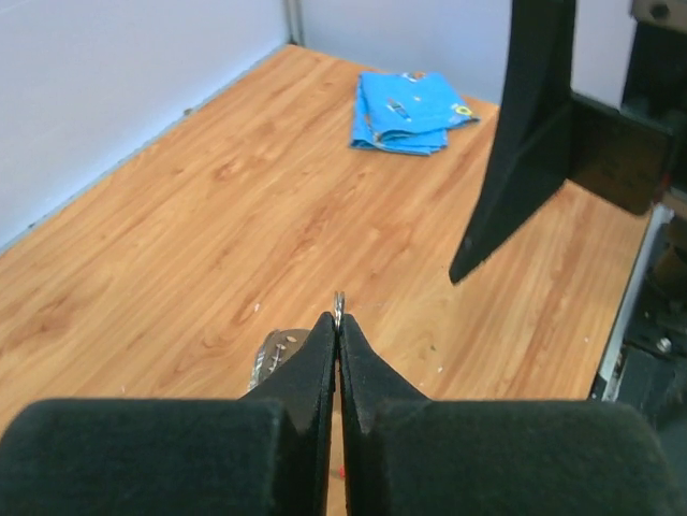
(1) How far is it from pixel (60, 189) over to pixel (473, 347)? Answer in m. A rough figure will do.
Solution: about 0.62 m
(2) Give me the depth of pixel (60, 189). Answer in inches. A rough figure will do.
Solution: about 27 in
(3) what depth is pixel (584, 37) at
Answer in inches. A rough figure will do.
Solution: about 27 in
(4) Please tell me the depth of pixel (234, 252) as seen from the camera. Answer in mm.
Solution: about 597 mm
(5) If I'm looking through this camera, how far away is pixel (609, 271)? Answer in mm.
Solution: about 553 mm
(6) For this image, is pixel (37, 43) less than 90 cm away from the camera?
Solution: yes
